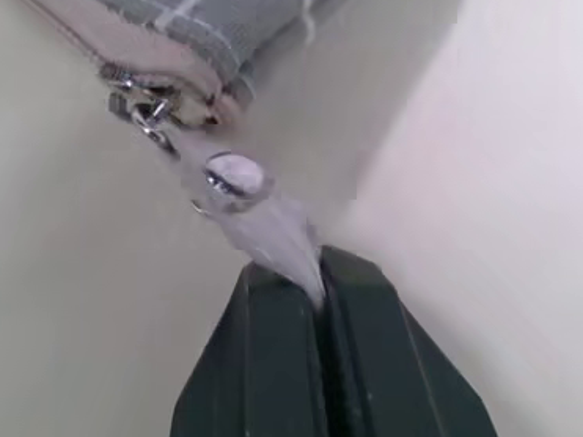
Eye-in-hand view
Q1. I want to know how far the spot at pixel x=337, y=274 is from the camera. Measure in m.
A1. 0.078 m

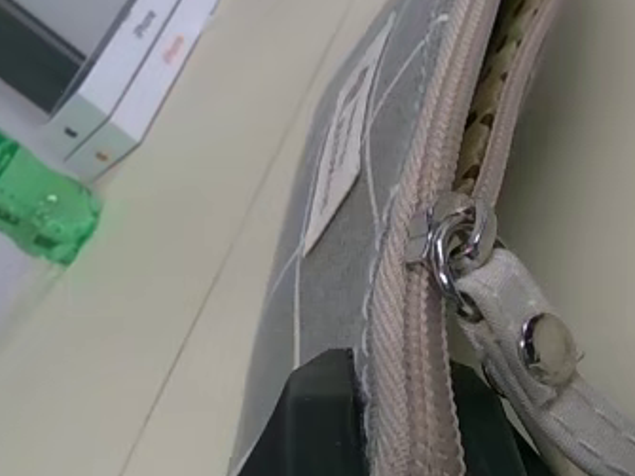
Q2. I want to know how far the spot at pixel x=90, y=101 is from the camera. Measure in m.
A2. 0.522 m

